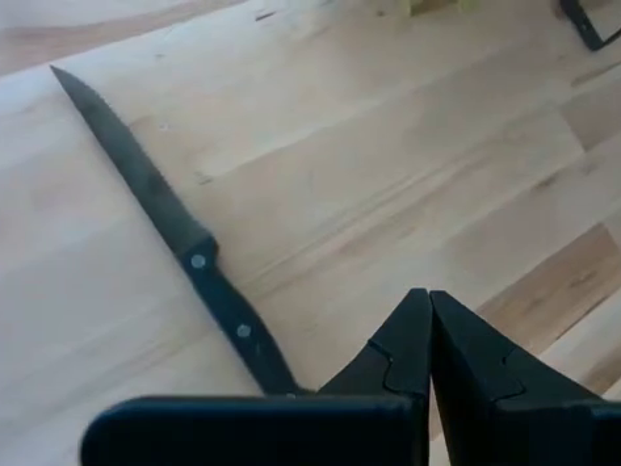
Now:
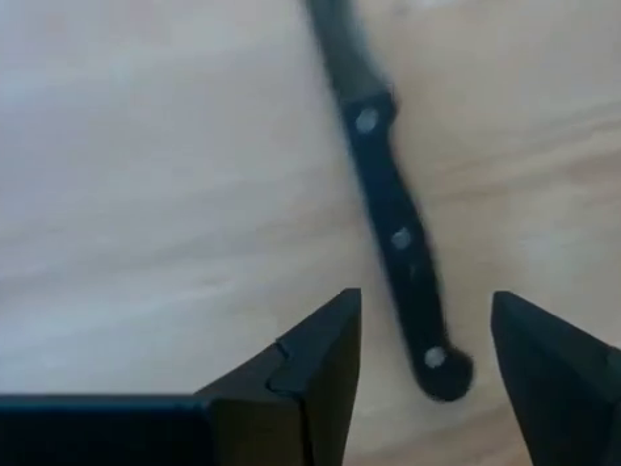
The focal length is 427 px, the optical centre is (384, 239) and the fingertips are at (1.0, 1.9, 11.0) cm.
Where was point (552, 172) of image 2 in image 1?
[332, 255]
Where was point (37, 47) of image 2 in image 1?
out of view
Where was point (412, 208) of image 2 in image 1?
[249, 307]
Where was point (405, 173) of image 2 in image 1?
[236, 287]
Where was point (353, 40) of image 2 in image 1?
[176, 210]
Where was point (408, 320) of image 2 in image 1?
[265, 385]
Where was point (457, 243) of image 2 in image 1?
[283, 320]
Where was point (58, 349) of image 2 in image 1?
out of view
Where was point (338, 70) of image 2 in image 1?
[170, 233]
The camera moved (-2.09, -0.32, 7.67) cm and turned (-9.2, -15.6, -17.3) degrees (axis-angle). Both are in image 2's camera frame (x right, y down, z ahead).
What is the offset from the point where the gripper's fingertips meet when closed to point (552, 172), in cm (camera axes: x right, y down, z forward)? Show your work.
Same point in image 1: (332, 255)
Lens distortion: small
With the camera's turn undone = (332, 255) rotated by (9.2, 15.6, 17.3) degrees = (456, 188)
Shift in x = 456 - 552 = -96 px
Pixels from centre = 456 - 384 = 72 px
Depth = (focal length · move right - pixels from centre · move ahead) / shift = (427 · (-2.09) - 72 · 7.67) / (-96) = (-892.43 - 552.24) / (-96) = -1444.67 / (-96) = 15.0 cm
Right of the camera = (x - centre x) · depth / focal length = (552 - 384) · 15.0 / 427 = 5.9 cm
Down from the camera = (y - centre y) · depth / focal length = (172 - 239) · 15.0 / 427 = -2.4 cm
Offset = (right, down, depth) - fingertips = (5.9, -2.4, 15.0) - (1.0, 1.9, 11.0) = (4.9, -4.3, 4.0) cm
Is that point where the fingertips would close? no
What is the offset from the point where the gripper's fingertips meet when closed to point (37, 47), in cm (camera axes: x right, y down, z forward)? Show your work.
Same point in image 1: out of view, so can't triangulate
Estimated depth ≈ 13.7 cm
Right of the camera ≈ -11.3 cm
Down from the camera ≈ -6.2 cm
Offset = (right, down, depth) - fingertips = (-11.3, -6.2, 13.7) - (1.0, 1.9, 11.0) = (-12.3, -8.1, 2.7) cm
Is that point where the fingertips would close? no
